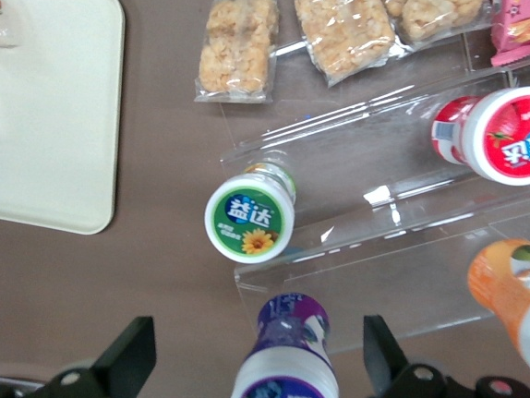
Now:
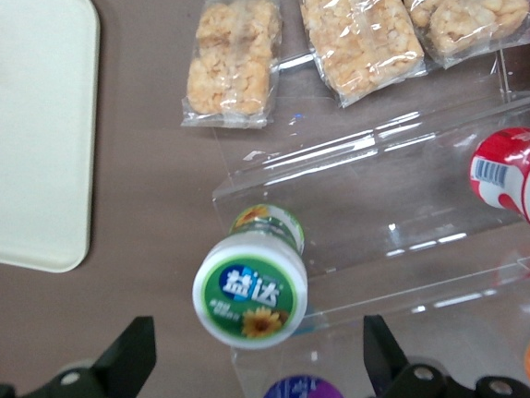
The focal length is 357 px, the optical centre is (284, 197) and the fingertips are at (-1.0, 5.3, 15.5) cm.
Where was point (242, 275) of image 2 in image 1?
[242, 203]
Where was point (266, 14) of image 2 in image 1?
[265, 8]
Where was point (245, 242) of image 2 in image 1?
[244, 178]
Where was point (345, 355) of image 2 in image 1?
[327, 278]
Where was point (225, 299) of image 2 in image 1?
[230, 222]
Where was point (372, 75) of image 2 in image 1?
[353, 57]
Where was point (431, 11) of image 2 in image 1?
[403, 3]
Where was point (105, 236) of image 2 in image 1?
[128, 204]
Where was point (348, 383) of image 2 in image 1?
[329, 299]
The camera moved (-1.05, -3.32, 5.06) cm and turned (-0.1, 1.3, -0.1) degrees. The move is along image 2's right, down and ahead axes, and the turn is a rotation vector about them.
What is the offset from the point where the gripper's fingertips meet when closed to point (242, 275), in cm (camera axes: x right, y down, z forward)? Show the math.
Same point in image 1: (242, 203)
Lens distortion: small
Corrected for the turn = (242, 203) rotated by (0.1, -1.3, 0.1) degrees = (234, 202)
Disparity in y = 202 - 275 = -73 px
Pixels from centre = 202 - 197 = 5 px
Depth = (focal length × move down - pixels from centre × move ahead) / disparity = (357 × (-3.32) - 5 × 5.06) / (-73) = (-1185.24 - 25.3) / (-73) = -1210.54 / (-73) = 16.6 cm
Right of the camera = (x - centre x) × depth / focal length = (242 - 284) × 16.6 / 357 = -2.0 cm
Down from the camera = (y - centre y) × depth / focal length = (275 - 197) × 16.6 / 357 = 3.6 cm
Offset = (right, down, depth) - fingertips = (-2.0, 3.6, 16.6) - (-1.0, 5.3, 15.5) = (-1.0, -1.7, 1.1) cm
Between the fingers? maybe
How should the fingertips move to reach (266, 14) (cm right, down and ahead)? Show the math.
Same point in image 1: (265, 8)
Lens distortion: small
Corrected for the turn = (265, 8) rotated by (0.1, -1.3, 0.1) degrees = (257, 7)
Disparity in x = 257 - 266 = -9 px, too small to triangulate
Depth ≈ 27.1 cm
Right of the camera = (x - centre x) × depth / focal length = (266 - 284) × 27.1 / 357 = -1.4 cm
Down from the camera = (y - centre y) × depth / focal length = (14 - 197) × 27.1 / 357 = -13.9 cm
Offset = (right, down, depth) - fingertips = (-1.4, -13.9, 27.1) - (-1.0, 5.3, 15.5) = (-0.4, -19.2, 11.6) cm
Between the fingers? no
